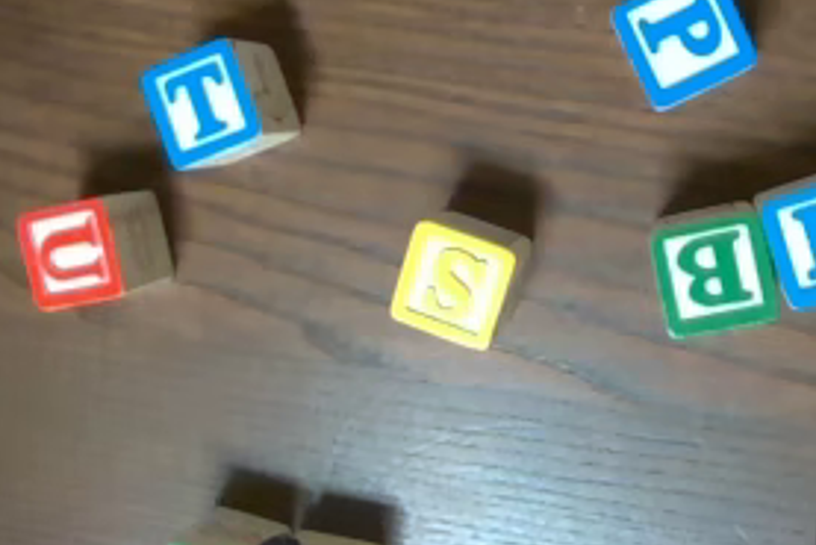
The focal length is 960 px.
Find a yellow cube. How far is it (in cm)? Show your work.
Location: (463, 266)
Edge pixels: (439, 338), (477, 223)
Size in pixels = √((477 − 439)² + (338 − 223)²) = 121 px
Physical size ≈ 3.4 cm
Distance = focal length × physical size ÷ size in pixels = 960 × 3.4 ÷ 121 = 27.0 cm
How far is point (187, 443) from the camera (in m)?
0.322
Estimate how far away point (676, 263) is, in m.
0.257
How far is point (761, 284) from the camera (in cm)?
25.5
